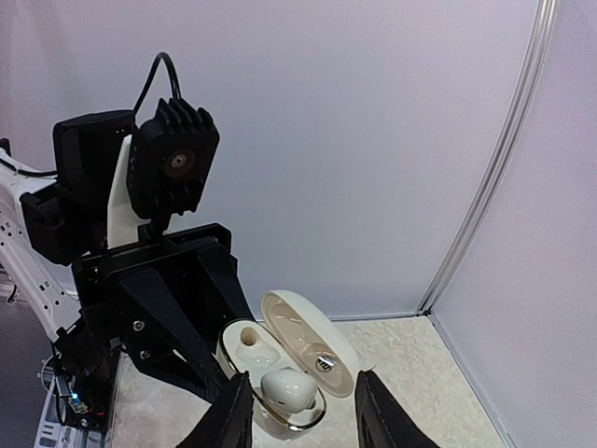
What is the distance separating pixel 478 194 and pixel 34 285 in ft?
2.796

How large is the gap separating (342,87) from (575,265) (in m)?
0.521

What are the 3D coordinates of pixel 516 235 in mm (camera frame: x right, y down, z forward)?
(455, 27, 563)

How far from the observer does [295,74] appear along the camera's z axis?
1.515 feet

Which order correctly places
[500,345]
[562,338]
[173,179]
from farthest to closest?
[500,345], [562,338], [173,179]

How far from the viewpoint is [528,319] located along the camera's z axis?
1.651ft

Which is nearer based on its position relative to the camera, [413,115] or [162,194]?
[162,194]

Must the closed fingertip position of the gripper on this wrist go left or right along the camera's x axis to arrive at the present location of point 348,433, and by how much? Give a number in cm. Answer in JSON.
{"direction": "right", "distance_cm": 8.1}

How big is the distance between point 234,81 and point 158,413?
536 millimetres

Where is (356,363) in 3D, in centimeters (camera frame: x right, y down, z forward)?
(2.0, 4.9, 10.4)

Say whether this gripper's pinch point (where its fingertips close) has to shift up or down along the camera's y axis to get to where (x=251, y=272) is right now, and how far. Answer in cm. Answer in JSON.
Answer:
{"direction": "down", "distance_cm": 4.8}

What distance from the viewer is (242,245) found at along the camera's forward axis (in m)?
0.605

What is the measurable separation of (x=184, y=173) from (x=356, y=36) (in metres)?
0.439

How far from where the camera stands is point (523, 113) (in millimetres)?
536

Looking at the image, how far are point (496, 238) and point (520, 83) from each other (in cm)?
34.6

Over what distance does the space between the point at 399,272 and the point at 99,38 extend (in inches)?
30.33

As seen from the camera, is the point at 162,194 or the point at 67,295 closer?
the point at 162,194

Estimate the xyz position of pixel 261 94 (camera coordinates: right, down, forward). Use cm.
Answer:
(-6.0, -20.0, 46.9)

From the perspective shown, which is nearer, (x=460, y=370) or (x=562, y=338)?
(x=562, y=338)

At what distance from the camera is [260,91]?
1.532ft

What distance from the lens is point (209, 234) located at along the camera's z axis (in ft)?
0.645

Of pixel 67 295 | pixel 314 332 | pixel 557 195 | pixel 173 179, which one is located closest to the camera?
pixel 314 332

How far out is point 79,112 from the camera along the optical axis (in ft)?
1.345

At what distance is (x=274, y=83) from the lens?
46.4 centimetres

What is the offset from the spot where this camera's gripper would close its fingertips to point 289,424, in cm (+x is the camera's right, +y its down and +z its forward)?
(-0.5, 1.8, 0.3)

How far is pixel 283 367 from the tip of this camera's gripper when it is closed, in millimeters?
20

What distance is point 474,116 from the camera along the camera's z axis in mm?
558
